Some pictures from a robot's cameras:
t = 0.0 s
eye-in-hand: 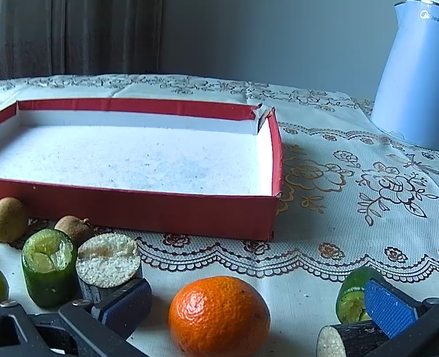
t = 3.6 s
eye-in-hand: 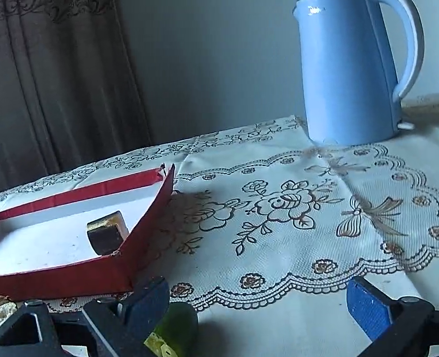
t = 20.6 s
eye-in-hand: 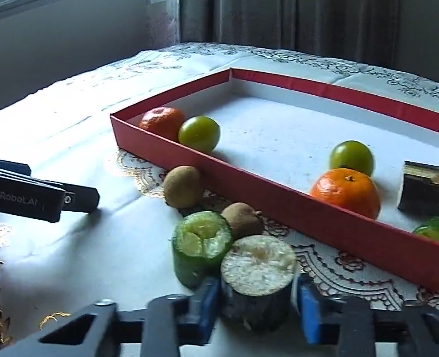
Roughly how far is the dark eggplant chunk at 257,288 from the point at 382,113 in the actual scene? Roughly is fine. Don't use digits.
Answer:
Two hundred fifty-four millimetres
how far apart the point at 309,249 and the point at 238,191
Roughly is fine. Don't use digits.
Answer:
Sixty millimetres
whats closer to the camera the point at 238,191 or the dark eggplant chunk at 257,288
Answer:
The dark eggplant chunk at 257,288
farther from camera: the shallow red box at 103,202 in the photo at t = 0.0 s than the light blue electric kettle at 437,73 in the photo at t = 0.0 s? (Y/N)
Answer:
N
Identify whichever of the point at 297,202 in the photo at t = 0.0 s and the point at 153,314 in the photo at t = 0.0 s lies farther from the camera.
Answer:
The point at 297,202 in the photo at t = 0.0 s
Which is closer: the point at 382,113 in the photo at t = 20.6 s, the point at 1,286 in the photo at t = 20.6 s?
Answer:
The point at 1,286 in the photo at t = 20.6 s
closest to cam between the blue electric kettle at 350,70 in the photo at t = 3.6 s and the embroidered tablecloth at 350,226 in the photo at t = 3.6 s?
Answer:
The embroidered tablecloth
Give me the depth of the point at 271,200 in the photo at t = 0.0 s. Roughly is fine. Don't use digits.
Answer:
Two hundred millimetres
